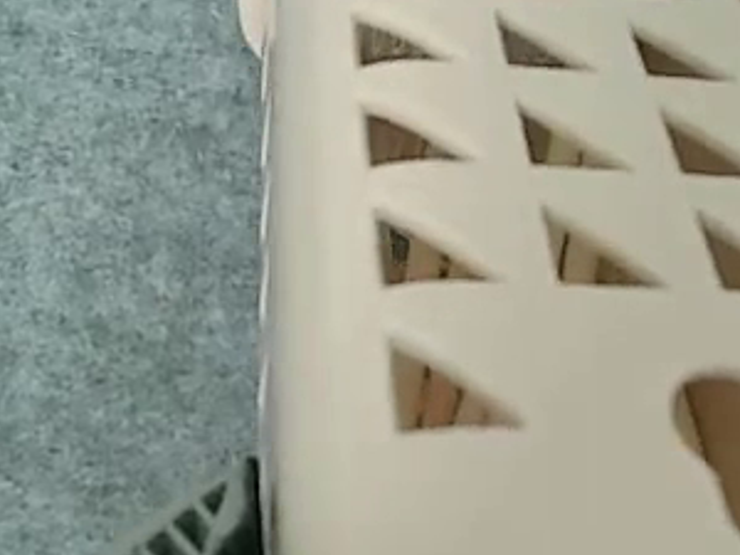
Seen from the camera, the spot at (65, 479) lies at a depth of 22 cm.
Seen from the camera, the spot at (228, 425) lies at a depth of 23 cm.
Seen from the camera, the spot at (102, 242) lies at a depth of 22 cm.
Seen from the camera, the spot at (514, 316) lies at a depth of 11 cm.
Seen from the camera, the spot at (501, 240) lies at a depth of 11 cm.
